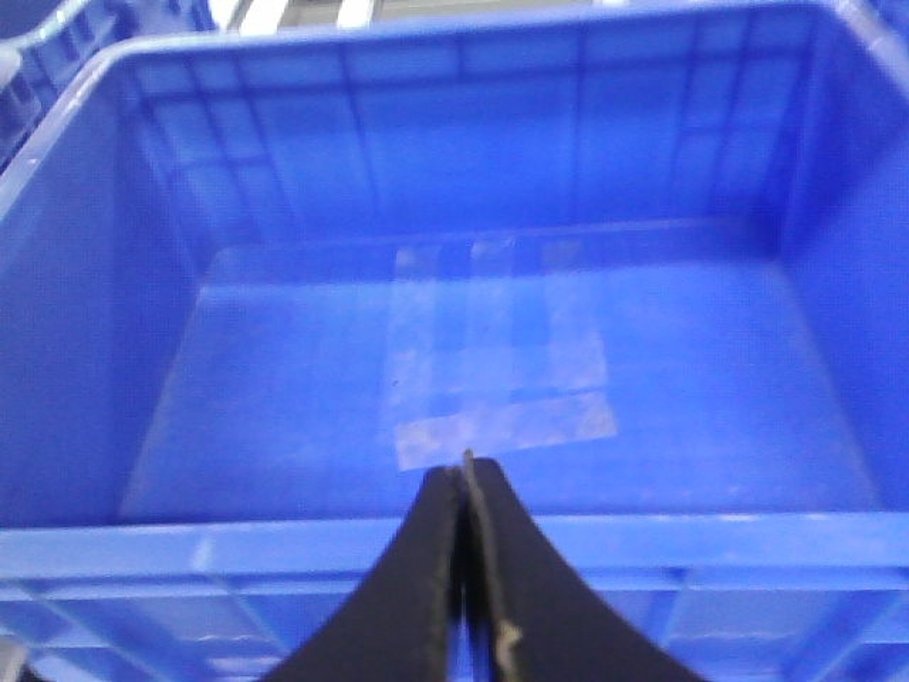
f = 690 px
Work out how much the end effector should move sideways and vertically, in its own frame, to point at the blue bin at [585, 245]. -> right: 88 mm, down: 41 mm
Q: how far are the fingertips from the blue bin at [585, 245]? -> 364 mm
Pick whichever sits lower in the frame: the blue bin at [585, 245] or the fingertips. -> the fingertips
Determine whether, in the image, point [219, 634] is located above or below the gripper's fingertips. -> below
